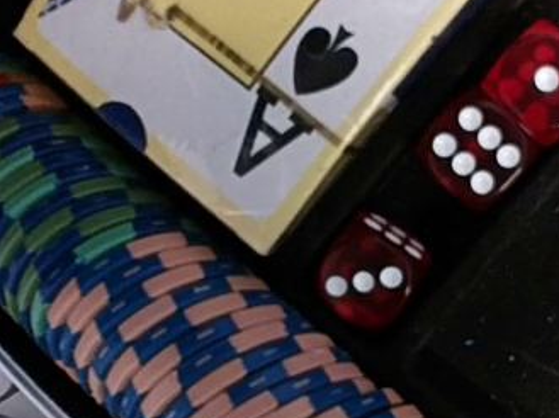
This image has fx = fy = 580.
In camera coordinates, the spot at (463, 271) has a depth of 9.3cm.
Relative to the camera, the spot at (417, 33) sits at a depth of 8.1cm.
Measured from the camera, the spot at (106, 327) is 9.1cm away.
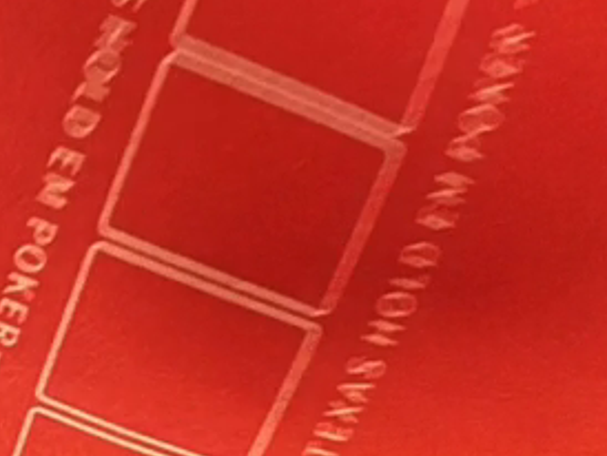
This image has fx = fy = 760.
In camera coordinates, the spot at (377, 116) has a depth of 13.6cm.
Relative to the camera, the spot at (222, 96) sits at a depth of 13.1cm.
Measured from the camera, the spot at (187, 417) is 14.5cm away.
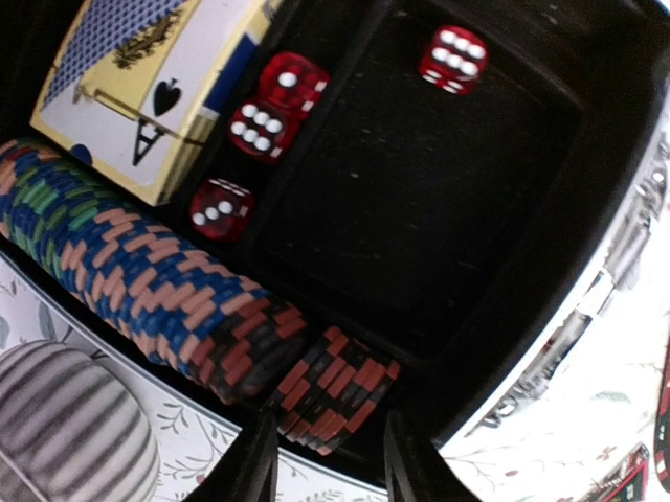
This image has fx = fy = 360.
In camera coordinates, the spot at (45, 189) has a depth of 8.9cm.
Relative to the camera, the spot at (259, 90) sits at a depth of 9.5cm.
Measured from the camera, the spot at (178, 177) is 10.0cm away.
